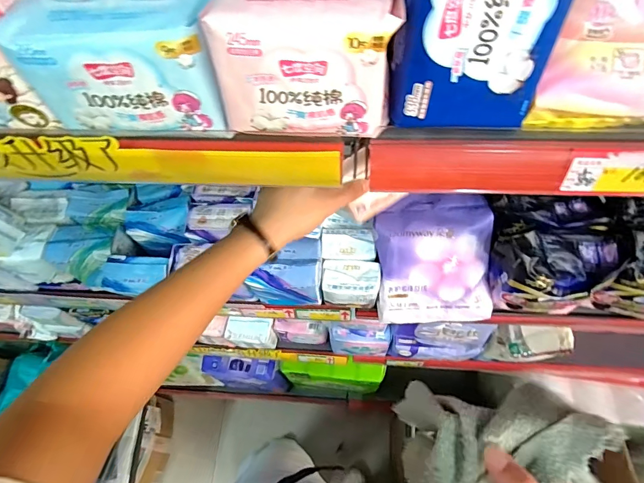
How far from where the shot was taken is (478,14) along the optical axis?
190 millimetres

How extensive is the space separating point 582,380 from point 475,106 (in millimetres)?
982

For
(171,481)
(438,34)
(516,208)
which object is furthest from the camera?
(171,481)

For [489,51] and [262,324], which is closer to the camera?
[489,51]

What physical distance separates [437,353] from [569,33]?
2.286 ft

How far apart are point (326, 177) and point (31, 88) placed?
8.13 inches

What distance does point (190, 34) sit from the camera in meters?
0.205

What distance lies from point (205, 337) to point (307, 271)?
0.522m

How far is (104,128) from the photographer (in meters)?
0.265

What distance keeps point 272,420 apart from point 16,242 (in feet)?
3.799

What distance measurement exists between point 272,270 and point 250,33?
34.1 centimetres

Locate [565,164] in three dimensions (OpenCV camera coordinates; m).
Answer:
(0.169, -0.054, 0.260)

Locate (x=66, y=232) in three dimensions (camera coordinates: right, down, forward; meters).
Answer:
(-0.376, -0.015, 0.558)

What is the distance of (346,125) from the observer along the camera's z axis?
0.808ft

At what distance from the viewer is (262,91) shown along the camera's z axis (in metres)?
0.224

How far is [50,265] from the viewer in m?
0.551

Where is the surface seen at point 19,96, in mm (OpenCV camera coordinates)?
(-203, -97, 248)

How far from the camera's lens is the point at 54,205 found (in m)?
0.577

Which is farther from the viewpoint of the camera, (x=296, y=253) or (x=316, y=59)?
(x=296, y=253)

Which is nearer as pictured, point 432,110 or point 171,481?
point 432,110

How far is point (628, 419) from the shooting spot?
91.6cm

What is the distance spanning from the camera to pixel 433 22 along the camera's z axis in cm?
19.5

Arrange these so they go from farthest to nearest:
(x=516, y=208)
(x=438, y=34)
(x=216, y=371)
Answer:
1. (x=216, y=371)
2. (x=516, y=208)
3. (x=438, y=34)
